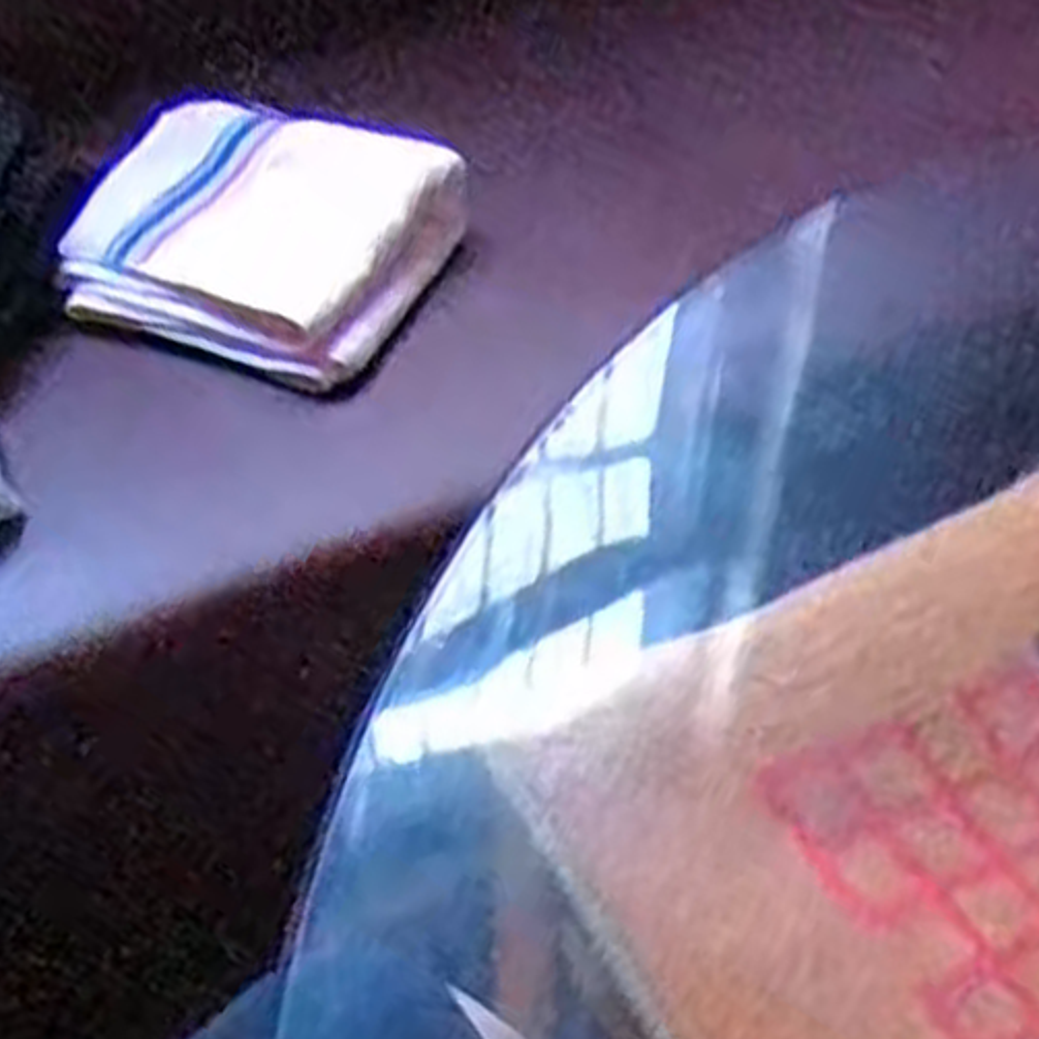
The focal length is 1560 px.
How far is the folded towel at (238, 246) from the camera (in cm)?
87.2
